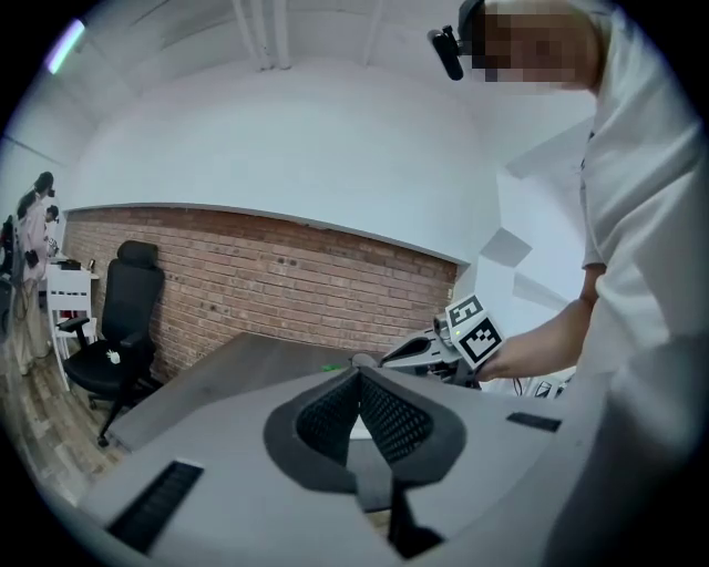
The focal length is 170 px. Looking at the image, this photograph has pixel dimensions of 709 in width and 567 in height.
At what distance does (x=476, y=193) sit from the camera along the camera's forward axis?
92.8 centimetres

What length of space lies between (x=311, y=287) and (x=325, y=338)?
31.1 cm

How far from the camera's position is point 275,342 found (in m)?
0.84

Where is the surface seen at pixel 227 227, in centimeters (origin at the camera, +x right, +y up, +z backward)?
(-77.8, 34.4, -84.6)

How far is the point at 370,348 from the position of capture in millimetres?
994

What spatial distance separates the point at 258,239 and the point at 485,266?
1.40 meters

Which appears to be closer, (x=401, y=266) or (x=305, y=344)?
(x=305, y=344)

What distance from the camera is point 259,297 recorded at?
0.89 m

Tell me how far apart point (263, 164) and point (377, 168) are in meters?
0.64

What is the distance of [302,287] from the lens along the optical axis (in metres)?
0.93

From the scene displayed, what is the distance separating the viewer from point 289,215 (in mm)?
781

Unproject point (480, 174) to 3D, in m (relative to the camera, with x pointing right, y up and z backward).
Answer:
(0.889, 0.780, -0.893)

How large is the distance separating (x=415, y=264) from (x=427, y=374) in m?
0.88

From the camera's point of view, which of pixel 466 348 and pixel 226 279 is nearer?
pixel 466 348

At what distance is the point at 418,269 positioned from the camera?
3.389 ft

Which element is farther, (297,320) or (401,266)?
(401,266)

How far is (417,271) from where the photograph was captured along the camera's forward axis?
1032 mm
